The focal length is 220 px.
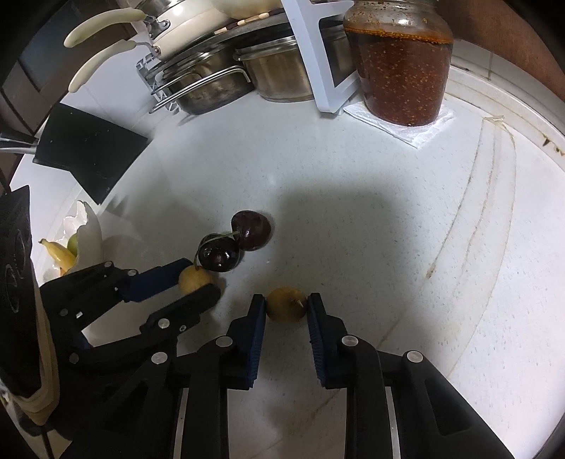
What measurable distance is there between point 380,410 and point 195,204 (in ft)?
0.703

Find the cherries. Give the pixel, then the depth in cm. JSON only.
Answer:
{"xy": [232, 243], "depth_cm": 14.3}

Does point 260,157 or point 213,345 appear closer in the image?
point 213,345

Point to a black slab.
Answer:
[90,155]

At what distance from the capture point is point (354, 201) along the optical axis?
0.495 feet

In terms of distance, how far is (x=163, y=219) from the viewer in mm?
210

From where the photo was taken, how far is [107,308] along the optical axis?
0.108 metres

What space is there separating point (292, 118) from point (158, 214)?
191 mm

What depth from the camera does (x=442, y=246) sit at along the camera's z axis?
0.116m

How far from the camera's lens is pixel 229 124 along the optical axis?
0.263m

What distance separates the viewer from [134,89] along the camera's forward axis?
0.309 metres

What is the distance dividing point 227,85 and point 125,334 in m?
0.367

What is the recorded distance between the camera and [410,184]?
0.468ft

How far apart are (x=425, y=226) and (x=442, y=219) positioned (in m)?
0.016

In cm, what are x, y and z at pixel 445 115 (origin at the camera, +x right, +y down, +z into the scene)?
(17.6, -14.0, 16.1)

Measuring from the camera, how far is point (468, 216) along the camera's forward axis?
0.382 feet

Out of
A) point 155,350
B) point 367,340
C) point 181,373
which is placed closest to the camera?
point 181,373

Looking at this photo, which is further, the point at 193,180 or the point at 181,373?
the point at 193,180

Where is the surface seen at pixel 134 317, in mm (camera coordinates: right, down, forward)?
(-147, 73, 164)
